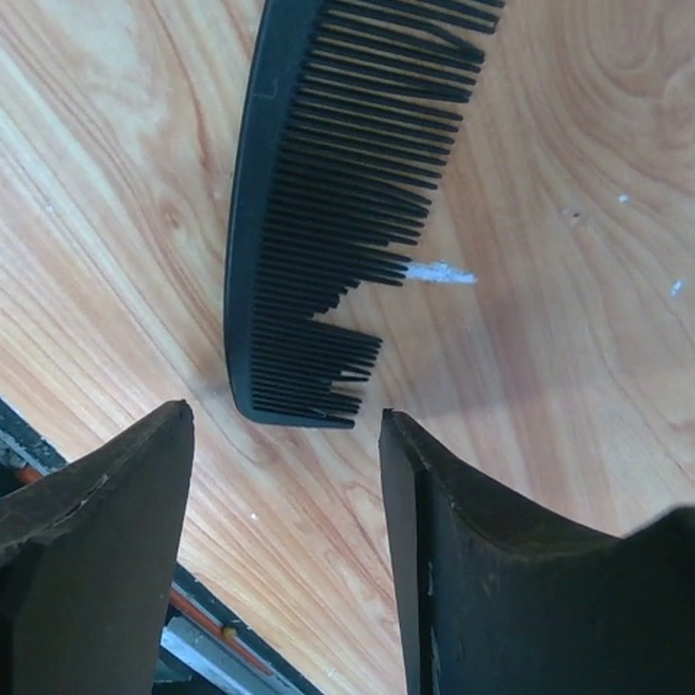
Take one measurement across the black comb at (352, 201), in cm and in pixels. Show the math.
Actual size ≈ 3.6 cm
Edge pixels: (238, 160), (422, 226)
Size in pixels = √((422 − 238)² + (226 − 160)²) = 195 px
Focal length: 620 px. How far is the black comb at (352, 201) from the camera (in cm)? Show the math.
Distance from the camera = focal length × actual size ÷ size in pixels = 620 × 3.6 ÷ 195 = 11.4 cm
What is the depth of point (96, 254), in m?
0.13
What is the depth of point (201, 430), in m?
0.17
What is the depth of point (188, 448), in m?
0.14
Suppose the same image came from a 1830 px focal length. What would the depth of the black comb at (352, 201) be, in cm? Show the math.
Distance from the camera = focal length × actual size ÷ size in pixels = 1830 × 3.6 ÷ 195 = 33.8 cm
